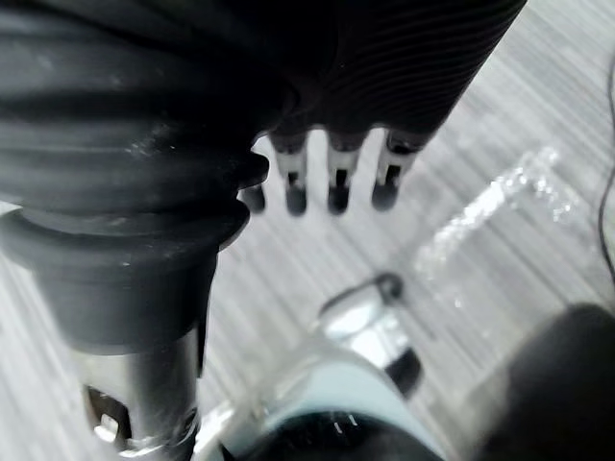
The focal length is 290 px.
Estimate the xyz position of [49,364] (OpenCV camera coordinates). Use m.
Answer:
(-0.705, 0.339, 0.807)

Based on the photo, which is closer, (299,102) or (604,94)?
(299,102)

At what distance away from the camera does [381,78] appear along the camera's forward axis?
6.9 centimetres

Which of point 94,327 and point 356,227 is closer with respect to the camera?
point 94,327

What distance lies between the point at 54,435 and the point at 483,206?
122.6 cm

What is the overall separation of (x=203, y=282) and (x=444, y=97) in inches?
3.30

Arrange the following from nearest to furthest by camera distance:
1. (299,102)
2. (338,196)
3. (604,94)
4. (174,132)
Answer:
(174,132)
(299,102)
(338,196)
(604,94)

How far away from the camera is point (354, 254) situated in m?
0.585

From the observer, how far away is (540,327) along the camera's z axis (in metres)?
0.503

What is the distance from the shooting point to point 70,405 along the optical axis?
783mm

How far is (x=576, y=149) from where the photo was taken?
0.501 metres

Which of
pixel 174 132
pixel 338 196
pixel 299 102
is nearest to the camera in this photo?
pixel 174 132

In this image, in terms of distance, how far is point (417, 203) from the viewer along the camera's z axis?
21.94 inches

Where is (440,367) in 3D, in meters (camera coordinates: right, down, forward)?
(0.260, 0.230, 0.542)

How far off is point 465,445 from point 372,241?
0.408 m

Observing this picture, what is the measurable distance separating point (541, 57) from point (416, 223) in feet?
1.213

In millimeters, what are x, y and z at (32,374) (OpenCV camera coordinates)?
(-779, 378, 830)

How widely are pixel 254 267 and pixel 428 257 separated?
0.357 meters

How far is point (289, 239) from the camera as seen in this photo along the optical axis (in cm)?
62.0

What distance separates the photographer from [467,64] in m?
0.071

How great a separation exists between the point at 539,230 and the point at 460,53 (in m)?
0.586

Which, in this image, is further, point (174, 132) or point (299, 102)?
point (299, 102)

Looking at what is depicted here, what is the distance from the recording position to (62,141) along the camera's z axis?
42mm
